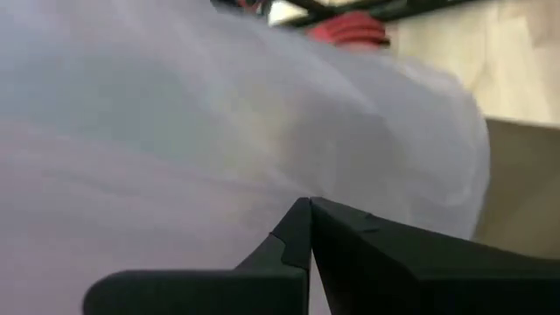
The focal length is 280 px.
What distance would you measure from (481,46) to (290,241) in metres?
0.52

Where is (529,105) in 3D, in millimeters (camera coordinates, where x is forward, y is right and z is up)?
(369, 326, 71)

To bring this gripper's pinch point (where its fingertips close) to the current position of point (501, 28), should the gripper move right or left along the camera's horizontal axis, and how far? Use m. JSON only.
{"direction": "right", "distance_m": 0.330}

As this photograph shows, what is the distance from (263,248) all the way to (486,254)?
0.04 meters

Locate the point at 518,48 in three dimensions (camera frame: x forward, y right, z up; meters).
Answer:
(0.409, 0.345, 0.162)

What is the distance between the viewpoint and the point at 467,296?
0.03 m

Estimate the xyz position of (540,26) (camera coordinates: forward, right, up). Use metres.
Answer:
(0.410, 0.376, 0.193)

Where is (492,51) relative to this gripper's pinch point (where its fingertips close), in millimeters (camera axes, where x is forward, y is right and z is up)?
(316, 308, 183)

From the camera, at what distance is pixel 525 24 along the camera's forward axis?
42.1 centimetres

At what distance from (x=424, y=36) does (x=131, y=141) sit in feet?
1.64

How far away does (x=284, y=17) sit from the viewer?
675 mm

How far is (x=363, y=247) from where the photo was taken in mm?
64

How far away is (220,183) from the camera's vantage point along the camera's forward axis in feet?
0.73

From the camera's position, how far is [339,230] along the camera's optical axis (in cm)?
7.7

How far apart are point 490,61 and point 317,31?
28.5 centimetres

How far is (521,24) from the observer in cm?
42.3

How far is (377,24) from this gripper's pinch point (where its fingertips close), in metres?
0.48

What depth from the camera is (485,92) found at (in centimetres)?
40.2

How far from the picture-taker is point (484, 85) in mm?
408

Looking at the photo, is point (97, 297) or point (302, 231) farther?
point (302, 231)

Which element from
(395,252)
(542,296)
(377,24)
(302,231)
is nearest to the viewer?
(542,296)

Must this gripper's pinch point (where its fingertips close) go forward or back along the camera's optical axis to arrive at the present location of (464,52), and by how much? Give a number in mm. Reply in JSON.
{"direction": "forward", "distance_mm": 336}

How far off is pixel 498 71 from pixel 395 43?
172 millimetres

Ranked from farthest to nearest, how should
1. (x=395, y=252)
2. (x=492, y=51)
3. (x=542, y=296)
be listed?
(x=492, y=51), (x=395, y=252), (x=542, y=296)

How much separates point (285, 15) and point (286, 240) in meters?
0.72

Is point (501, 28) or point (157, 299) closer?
point (157, 299)

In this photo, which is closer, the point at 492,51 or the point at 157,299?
the point at 157,299
